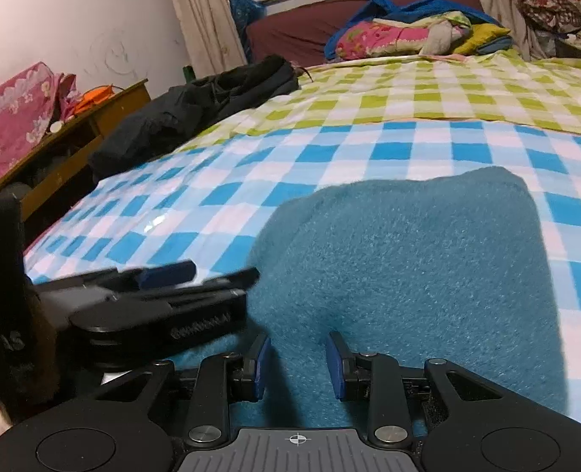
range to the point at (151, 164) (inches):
29.1
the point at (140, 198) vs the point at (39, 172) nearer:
point at (140, 198)
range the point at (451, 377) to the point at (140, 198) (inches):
23.2
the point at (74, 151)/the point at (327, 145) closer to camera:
point at (327, 145)
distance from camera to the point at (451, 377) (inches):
3.0
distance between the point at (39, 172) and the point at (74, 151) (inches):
7.3
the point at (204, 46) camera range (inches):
75.5
